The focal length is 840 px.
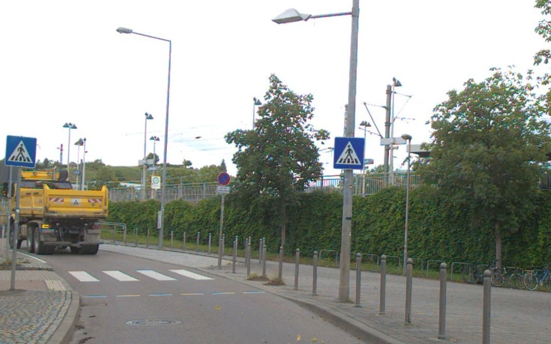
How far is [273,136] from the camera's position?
44427mm

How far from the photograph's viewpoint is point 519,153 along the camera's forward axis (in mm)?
34111

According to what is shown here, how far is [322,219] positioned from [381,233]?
403 centimetres

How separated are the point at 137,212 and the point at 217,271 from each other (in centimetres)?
3098

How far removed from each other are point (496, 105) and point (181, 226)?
23.3m

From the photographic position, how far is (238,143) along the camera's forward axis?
44.4 metres

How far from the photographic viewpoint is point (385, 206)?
42.6 metres

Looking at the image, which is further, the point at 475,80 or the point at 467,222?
the point at 467,222

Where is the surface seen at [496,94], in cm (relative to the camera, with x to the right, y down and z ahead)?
(952, -318, 3590)

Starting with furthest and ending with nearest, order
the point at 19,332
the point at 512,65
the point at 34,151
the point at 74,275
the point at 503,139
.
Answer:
the point at 512,65
the point at 503,139
the point at 74,275
the point at 34,151
the point at 19,332

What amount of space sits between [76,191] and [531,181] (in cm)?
1892

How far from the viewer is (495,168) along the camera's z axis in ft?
118

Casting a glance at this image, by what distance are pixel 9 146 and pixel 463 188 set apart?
2308 cm

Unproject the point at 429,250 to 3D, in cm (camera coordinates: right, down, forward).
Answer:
(751, 365, 4046)

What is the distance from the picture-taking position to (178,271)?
2557cm

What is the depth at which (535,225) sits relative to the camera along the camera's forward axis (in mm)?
37028

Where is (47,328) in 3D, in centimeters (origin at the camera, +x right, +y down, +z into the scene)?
(-301, 197, 1106)

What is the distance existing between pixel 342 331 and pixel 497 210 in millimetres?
25809

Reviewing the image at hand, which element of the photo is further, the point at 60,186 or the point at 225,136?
the point at 225,136

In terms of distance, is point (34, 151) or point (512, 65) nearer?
point (34, 151)

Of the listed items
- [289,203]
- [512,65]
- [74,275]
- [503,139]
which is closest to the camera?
[74,275]

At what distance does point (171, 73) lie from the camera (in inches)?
1698

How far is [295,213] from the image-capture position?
46.5 metres
